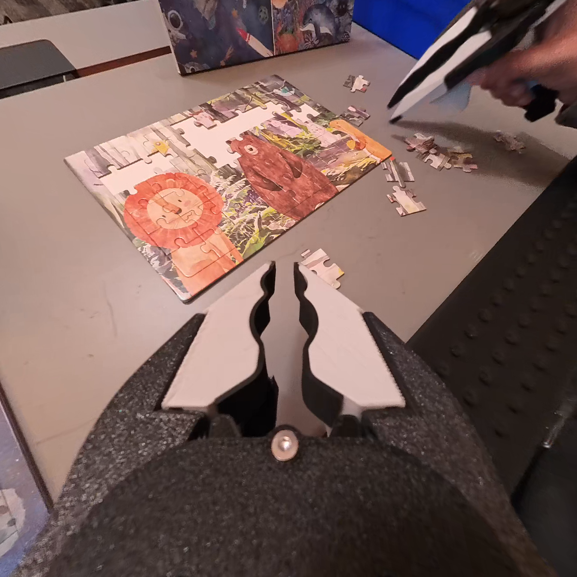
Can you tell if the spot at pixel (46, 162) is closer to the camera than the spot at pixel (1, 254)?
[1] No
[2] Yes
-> 1
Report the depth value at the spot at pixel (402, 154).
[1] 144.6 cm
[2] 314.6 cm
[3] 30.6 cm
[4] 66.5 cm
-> 3
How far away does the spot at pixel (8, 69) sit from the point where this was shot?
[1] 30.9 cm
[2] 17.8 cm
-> 1
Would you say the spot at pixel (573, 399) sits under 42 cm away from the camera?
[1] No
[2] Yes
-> 2
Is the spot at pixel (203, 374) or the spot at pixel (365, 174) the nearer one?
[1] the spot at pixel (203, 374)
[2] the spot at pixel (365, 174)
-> 1
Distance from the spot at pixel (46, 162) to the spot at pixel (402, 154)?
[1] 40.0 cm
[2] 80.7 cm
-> 1
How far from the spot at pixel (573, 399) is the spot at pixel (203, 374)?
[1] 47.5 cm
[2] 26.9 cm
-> 2
